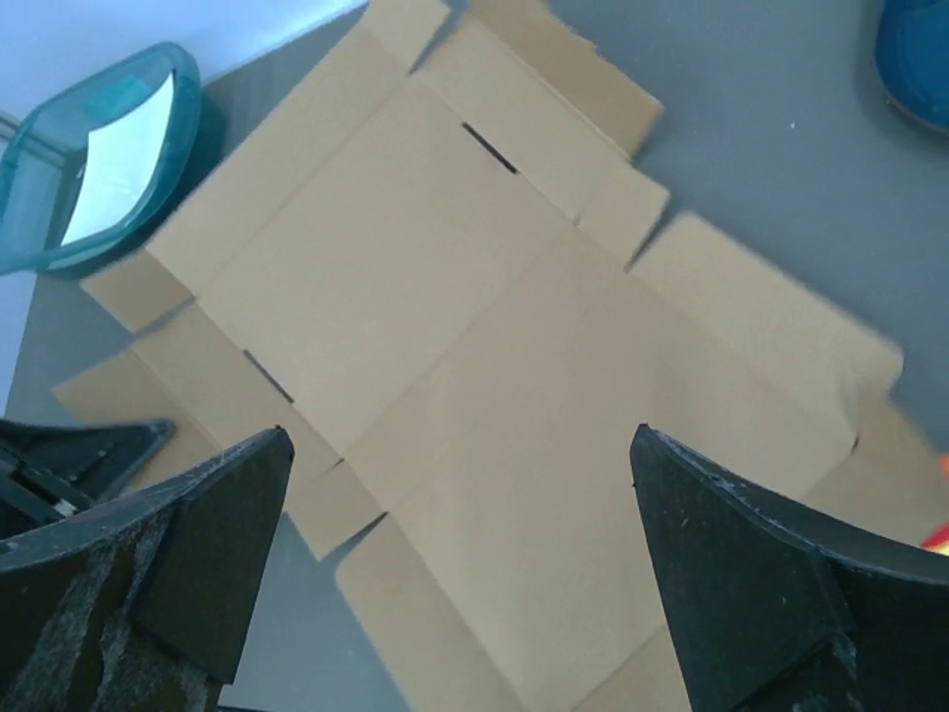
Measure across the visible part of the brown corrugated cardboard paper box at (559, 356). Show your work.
Physical span ≈ 37.4 cm
Edge pixels: (338, 574), (699, 219)
Span in pixels = √((699 − 338)² + (574 − 219)²) = 506 px
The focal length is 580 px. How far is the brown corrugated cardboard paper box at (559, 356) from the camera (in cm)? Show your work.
Depth = focal length × physical span ÷ span in pixels = 580 × 37.4 ÷ 506 = 42.9 cm
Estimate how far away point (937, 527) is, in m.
0.297
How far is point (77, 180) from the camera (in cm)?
79.4
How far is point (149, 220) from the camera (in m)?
0.609
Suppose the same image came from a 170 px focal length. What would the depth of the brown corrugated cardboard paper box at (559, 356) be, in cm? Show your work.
Depth = focal length × physical span ÷ span in pixels = 170 × 37.4 ÷ 506 = 12.6 cm
